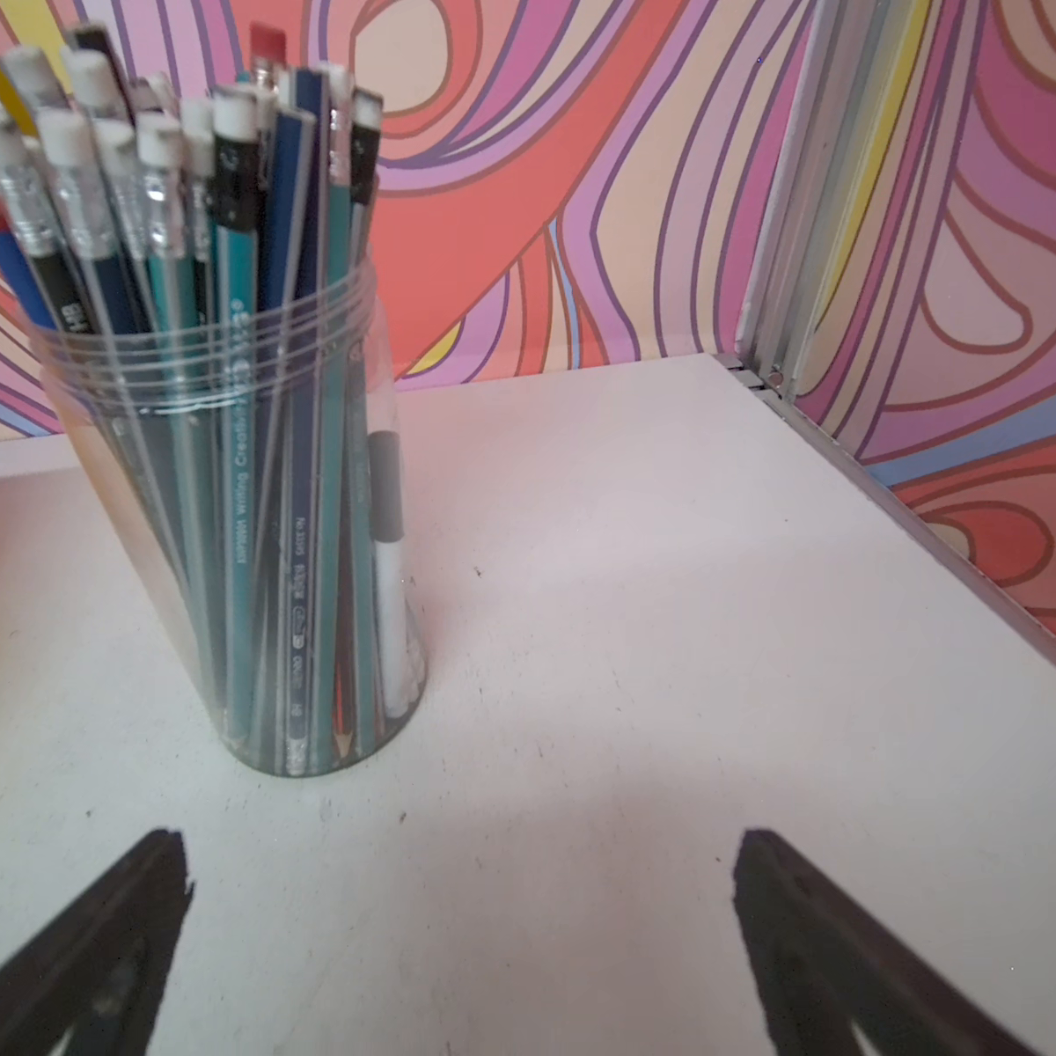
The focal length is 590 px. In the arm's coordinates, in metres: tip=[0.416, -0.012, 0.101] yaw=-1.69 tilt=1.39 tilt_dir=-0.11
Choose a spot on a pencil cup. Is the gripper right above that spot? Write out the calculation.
Pencil cup: at (230, 427)
Going straight down, the gripper lands at: (467, 1049)
Offset right in the image ≈ -0.044 m
Offset up in the image ≈ 0.071 m
Image right, in the arm's axes = (cos(yaw), sin(yaw)) = (cos(-1.69), sin(-1.69)) = (-0.119, -0.993)
Image up, in the arm's axes = (-sin(yaw), cos(yaw)) = (0.993, -0.119)
Move = offset right × image right + offset up × image up = -0.044 × (-0.119, -0.993) + 0.071 × (0.993, -0.119) = (0.076, 0.035) m
New position = tip + move = (0.416, -0.012) + (0.076, 0.035) = (0.492, 0.023) m
Distance to move = √(0.076² + 0.035²) = 0.084 m
Lined up (within 0.02 m)? 0.084 ≥ 0.02, so no
